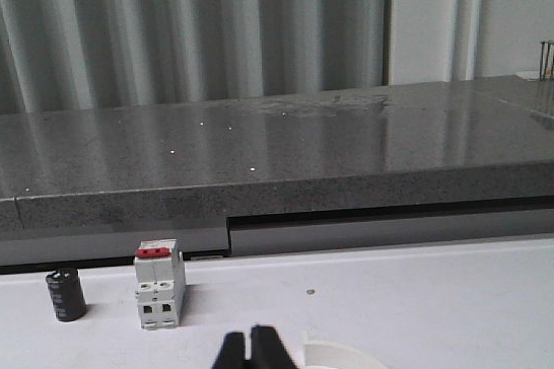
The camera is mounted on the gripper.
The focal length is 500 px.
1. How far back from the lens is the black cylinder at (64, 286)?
Approximately 19.0 in.
